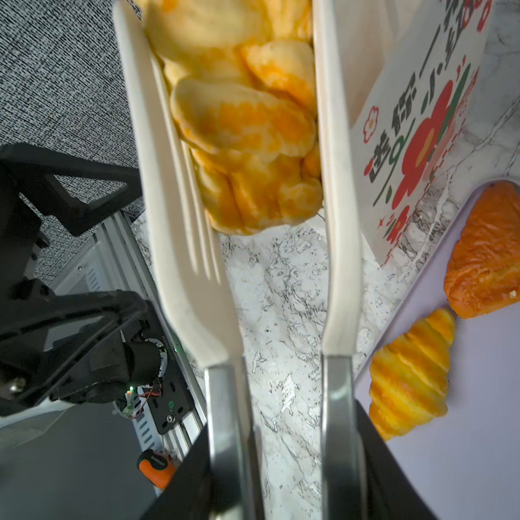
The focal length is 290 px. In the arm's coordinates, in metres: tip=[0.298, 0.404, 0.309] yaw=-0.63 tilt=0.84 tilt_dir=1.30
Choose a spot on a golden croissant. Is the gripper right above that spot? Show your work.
Golden croissant: at (409, 365)
Where the gripper would land: (288, 415)
Gap right in the image ≈ 0.038 m
Gap up in the image ≈ 0.002 m
Image right, in the arm's axes = (cos(yaw), sin(yaw)) = (cos(-0.63), sin(-0.63)) = (0.808, -0.589)
Image up, in the arm's axes = (-sin(yaw), cos(yaw)) = (0.589, 0.808)
Move = gap right × image right + gap up × image up = 0.038 × (0.808, -0.589) + 0.002 × (0.589, 0.808) = (0.032, -0.021) m
New position = tip + move = (0.298, 0.404) + (0.032, -0.021) = (0.330, 0.383) m
Length of the move = √(0.032² + (-0.021)²) = 0.038 m
Lined up (within 0.02 m)? 0.038 ≥ 0.02, so no
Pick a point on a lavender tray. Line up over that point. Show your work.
Lavender tray: at (505, 459)
Where the gripper would land: (288, 415)
Gap right in the image ≈ 0.118 m
Gap up in the image ≈ -0.082 m
Image right, in the arm's axes = (cos(yaw), sin(yaw)) = (cos(-0.63), sin(-0.63)) = (0.808, -0.589)
Image up, in the arm's axes = (-sin(yaw), cos(yaw)) = (0.589, 0.808)
Move = gap right × image right + gap up × image up = 0.118 × (0.808, -0.589) + (-0.082) × (0.589, 0.808) = (0.047, -0.136) m
New position = tip + move = (0.298, 0.404) + (0.047, -0.136) = (0.345, 0.268) m
Length of the move = √(0.047² + (-0.136)²) = 0.144 m
Lined up before moving (within 0.02 m)? 0.144 ≥ 0.02, so no
